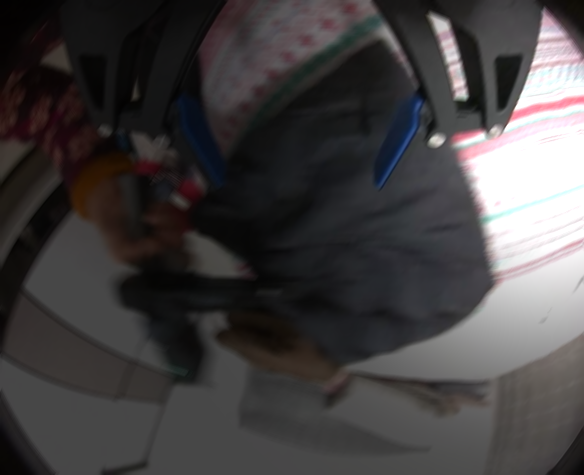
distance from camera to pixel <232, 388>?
About 1.59 meters.
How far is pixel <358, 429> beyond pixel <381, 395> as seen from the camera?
About 0.19 meters.
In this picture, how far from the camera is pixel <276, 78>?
About 0.23 meters.
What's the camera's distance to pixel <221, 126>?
About 0.31 meters.
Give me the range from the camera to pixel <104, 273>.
About 0.78 meters.
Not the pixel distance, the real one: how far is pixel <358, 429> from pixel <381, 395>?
About 0.58 meters.
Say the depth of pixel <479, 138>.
About 0.19 meters.
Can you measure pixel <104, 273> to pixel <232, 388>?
About 1.42 meters.
